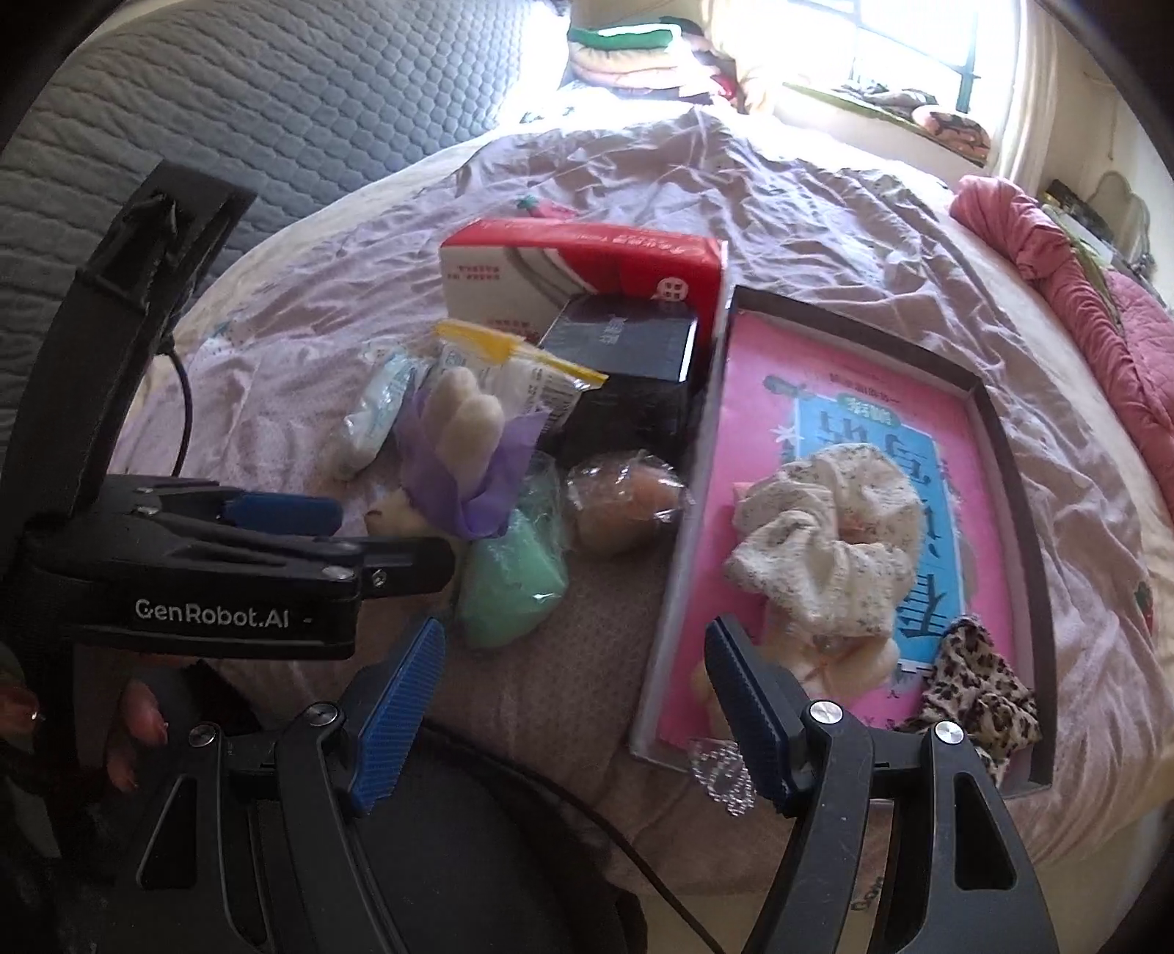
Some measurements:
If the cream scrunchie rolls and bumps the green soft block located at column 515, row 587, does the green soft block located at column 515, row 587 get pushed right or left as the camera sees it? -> left
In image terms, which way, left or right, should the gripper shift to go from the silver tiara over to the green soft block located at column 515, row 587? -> left
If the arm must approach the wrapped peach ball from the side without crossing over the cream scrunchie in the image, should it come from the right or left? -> left
